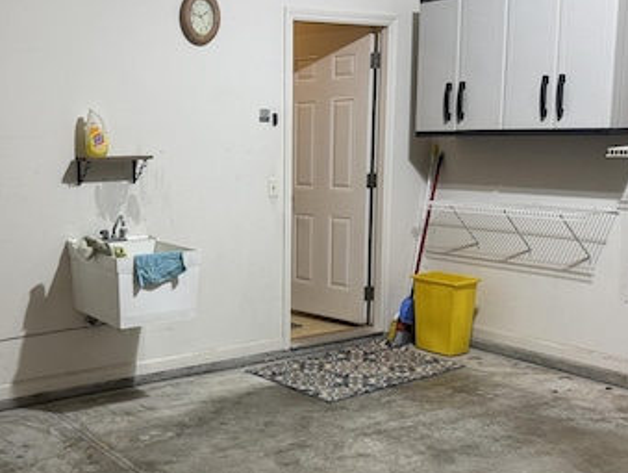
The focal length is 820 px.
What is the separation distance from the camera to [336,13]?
208 inches

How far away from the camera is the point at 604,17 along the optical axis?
4496mm

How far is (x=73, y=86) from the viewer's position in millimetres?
4216

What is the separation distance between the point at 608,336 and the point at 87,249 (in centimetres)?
301

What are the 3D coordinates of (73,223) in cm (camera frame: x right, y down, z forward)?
(-129, -7, 428)

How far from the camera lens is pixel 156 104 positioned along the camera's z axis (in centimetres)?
454

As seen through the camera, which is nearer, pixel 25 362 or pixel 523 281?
pixel 25 362

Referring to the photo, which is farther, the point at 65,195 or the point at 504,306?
the point at 504,306

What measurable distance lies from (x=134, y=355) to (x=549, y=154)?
9.01 feet

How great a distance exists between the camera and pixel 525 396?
461 centimetres

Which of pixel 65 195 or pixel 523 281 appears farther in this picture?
pixel 523 281

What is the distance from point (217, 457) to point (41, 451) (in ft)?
2.67

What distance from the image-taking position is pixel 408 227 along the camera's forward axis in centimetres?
585

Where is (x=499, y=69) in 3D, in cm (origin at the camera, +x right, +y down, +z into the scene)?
(106, -96, 502)

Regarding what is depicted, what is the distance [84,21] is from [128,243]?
1179mm

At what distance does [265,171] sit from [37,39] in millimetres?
1584

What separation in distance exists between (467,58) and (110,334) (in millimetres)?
2713

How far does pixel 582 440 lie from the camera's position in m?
3.95

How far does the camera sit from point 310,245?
616 cm

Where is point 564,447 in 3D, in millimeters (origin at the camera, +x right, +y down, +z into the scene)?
(1126, 966, 3843)

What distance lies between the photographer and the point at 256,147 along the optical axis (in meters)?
4.99
